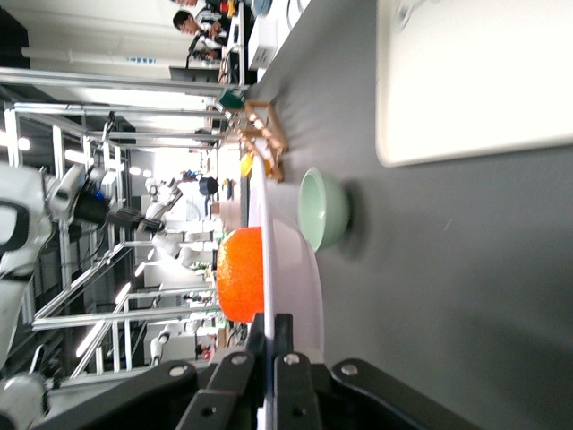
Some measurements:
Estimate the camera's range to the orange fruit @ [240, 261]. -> 218 mm.
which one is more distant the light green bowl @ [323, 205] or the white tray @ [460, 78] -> The light green bowl.
